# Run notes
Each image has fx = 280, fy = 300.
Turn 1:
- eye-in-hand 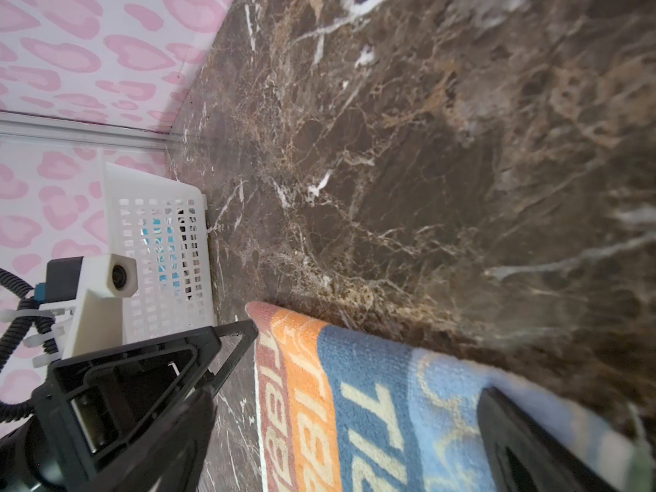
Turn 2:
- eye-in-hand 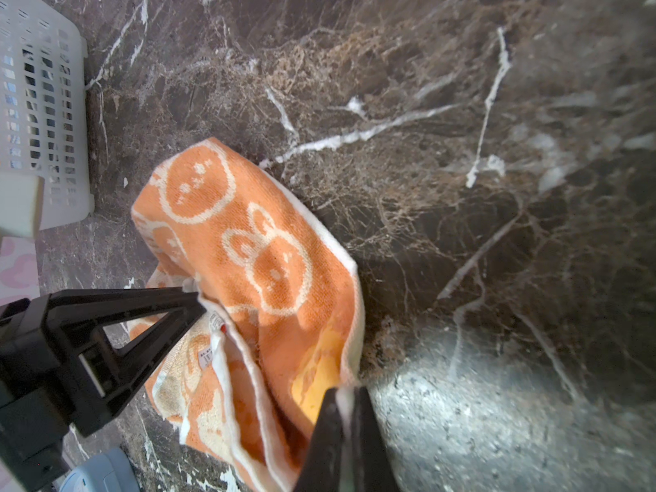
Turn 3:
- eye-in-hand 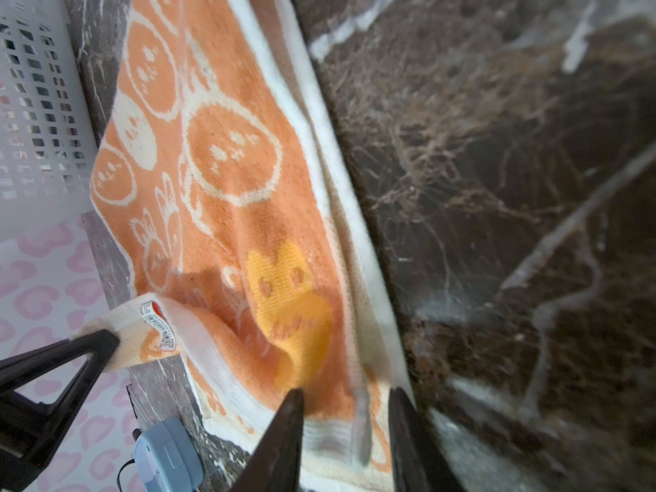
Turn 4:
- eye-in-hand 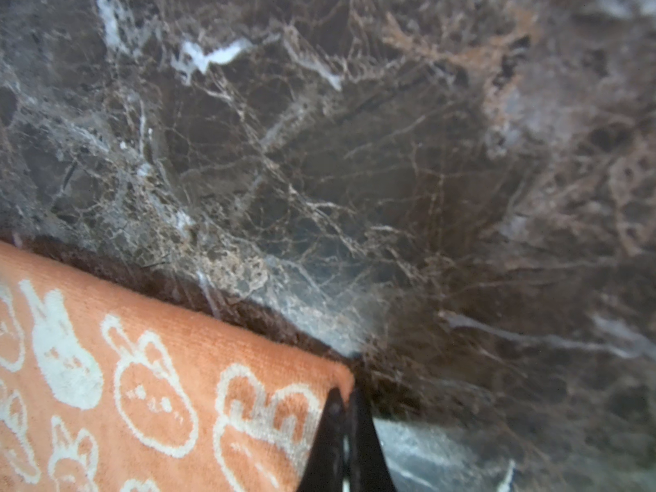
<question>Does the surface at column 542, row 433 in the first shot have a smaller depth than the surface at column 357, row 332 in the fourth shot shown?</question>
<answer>Yes.</answer>
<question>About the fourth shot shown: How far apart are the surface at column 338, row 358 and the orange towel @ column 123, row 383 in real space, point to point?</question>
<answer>~11.2 centimetres.</answer>
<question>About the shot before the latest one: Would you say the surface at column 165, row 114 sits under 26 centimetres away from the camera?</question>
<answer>Yes.</answer>
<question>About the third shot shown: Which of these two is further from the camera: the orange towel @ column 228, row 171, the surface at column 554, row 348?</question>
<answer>The orange towel @ column 228, row 171.</answer>
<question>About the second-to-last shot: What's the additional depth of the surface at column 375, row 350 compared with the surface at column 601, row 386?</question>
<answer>~3.8 centimetres.</answer>
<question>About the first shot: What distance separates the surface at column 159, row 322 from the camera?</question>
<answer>~33.8 centimetres.</answer>
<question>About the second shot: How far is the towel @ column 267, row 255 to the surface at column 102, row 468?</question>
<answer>~35.4 centimetres.</answer>
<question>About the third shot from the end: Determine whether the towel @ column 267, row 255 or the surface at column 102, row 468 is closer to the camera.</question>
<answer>The towel @ column 267, row 255.</answer>
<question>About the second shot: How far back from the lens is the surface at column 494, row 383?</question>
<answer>~11.0 centimetres.</answer>
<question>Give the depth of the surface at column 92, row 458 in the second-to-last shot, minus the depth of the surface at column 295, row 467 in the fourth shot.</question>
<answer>52.0 centimetres.</answer>
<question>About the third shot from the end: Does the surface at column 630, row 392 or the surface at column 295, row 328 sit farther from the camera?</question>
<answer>The surface at column 295, row 328.</answer>
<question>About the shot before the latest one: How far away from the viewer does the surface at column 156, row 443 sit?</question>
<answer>~33.7 centimetres.</answer>
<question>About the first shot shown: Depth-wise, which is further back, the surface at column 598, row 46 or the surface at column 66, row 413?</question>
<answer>The surface at column 66, row 413.</answer>
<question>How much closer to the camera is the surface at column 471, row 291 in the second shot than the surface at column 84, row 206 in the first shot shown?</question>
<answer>48.2 centimetres.</answer>
